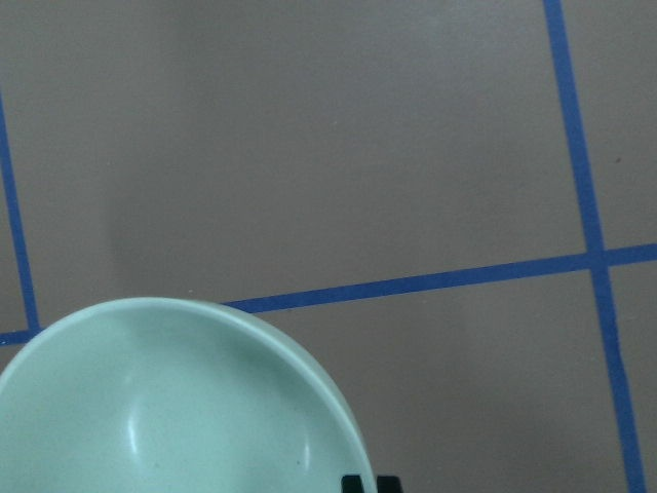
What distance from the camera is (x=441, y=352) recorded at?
0.995ft

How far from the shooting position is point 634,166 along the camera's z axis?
0.921 feet

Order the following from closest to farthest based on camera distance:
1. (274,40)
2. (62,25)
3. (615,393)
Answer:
(615,393), (274,40), (62,25)

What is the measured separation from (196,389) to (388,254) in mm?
157

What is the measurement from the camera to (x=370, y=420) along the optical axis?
312 millimetres

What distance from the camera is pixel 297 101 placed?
31.7 cm

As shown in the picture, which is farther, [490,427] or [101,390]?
[490,427]

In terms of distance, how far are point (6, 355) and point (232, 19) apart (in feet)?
1.00

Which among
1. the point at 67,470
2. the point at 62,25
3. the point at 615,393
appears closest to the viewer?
the point at 67,470

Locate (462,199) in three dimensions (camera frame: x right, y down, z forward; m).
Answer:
(0.084, -0.028, 0.299)

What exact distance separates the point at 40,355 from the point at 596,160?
1.004 ft

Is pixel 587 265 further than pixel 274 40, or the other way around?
pixel 274 40

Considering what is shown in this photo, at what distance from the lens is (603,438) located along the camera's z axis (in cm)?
28.6

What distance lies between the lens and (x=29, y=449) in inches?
7.11

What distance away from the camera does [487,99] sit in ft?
0.97

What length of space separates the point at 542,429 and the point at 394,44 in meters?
0.26

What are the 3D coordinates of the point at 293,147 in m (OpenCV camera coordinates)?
(-0.024, -0.066, 0.319)

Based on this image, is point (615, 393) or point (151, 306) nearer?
point (151, 306)

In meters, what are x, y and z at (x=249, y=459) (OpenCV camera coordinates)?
(-0.032, 0.086, 0.190)

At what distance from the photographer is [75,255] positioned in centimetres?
34.9

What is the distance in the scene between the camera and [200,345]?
19.3cm

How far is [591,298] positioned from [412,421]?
135 millimetres

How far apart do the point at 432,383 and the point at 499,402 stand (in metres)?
0.04
